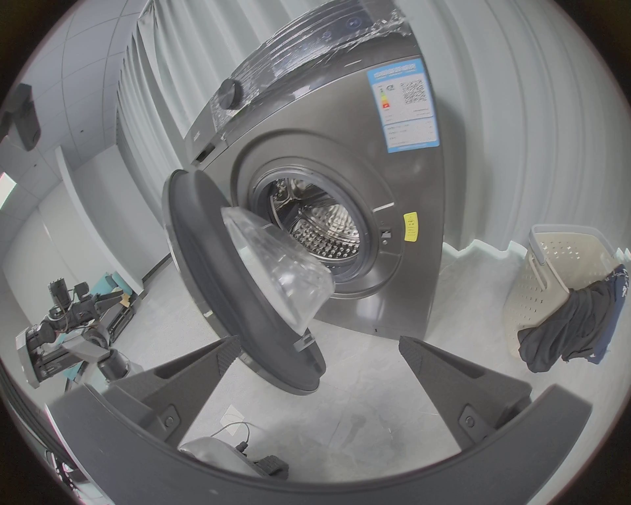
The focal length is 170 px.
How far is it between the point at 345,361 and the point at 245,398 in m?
0.443

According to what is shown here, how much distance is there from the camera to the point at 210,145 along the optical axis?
13.00 inches

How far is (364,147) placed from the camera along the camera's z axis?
8.36 inches

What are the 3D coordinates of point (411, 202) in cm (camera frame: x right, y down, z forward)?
(14.3, -7.4, 23.2)

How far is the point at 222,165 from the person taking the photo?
365 mm

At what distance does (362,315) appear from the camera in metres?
0.512

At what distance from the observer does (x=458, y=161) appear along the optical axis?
49.6 centimetres

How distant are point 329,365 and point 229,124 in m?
0.768

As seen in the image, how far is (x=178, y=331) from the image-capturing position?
39.58 inches

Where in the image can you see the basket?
(566,263)

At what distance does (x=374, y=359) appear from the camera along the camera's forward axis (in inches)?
20.65

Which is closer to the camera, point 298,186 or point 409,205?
point 409,205

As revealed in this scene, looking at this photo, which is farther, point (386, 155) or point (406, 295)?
point (406, 295)

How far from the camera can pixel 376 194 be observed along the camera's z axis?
0.842 ft

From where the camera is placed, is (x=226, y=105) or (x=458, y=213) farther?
(x=458, y=213)

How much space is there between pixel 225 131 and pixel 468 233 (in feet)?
3.237

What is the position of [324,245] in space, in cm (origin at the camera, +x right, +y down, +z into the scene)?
(3.1, -2.3, 60.8)

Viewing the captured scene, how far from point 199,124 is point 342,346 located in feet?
2.742
